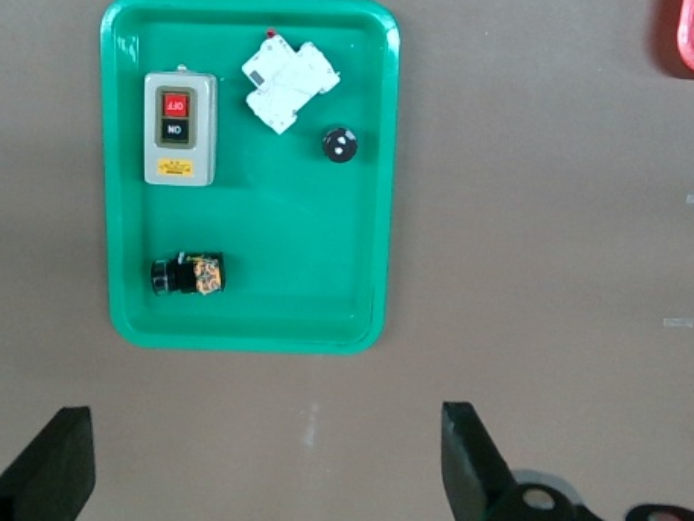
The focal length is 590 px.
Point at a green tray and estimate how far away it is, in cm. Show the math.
Position in the image: (297, 220)
Endpoints: (105, 168), (391, 177)
Span in the image = sqrt((391 - 105)^2 + (177 - 168)^2) = 286 px
True span ≈ 26.0 cm
Depth = focal length * true span / span in the image = 590 * 26.0 / 286 = 53.6 cm
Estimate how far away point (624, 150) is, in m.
0.559
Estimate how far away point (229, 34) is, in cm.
54.0
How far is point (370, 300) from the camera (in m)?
0.570
